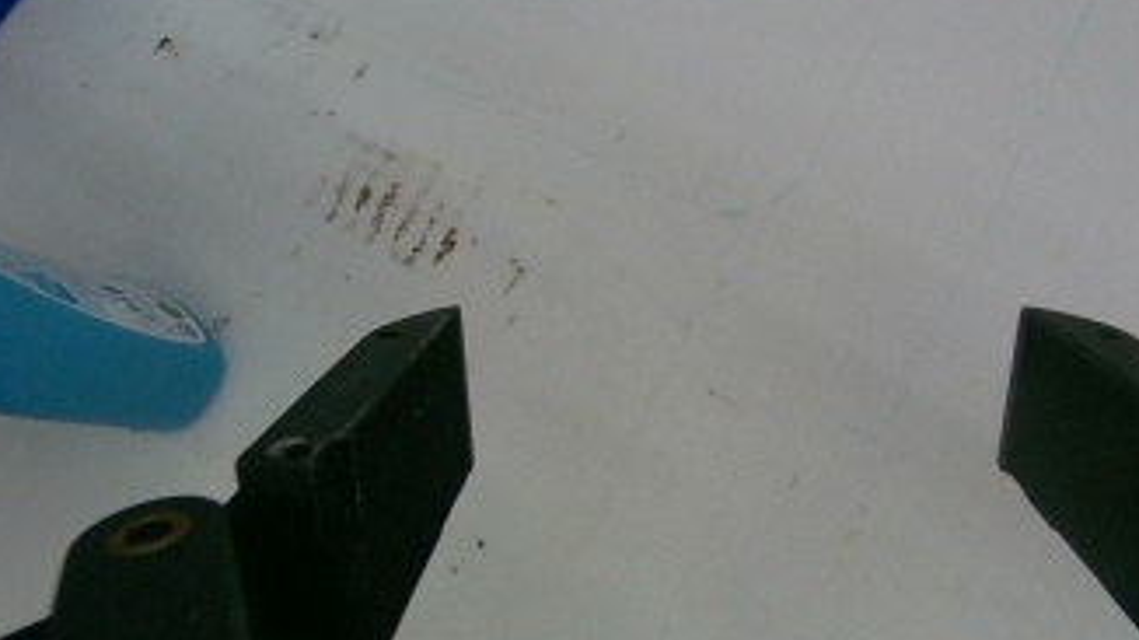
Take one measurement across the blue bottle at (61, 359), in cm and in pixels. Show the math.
Real span ≈ 5.0 cm
Endpoints: (49, 416), (81, 273)
Apparent span = √((81 − 49)² + (416 − 273)²) = 147 px
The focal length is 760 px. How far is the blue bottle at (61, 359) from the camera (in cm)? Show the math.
Distance from the camera = focal length × real span / apparent span = 760 × 5.0 / 147 = 25.9 cm
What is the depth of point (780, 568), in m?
0.271
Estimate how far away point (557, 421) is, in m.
0.293
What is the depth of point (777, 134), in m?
0.308
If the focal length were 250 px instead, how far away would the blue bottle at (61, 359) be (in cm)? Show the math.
Distance from the camera = focal length × real span / apparent span = 250 × 5.0 / 147 = 8.5 cm
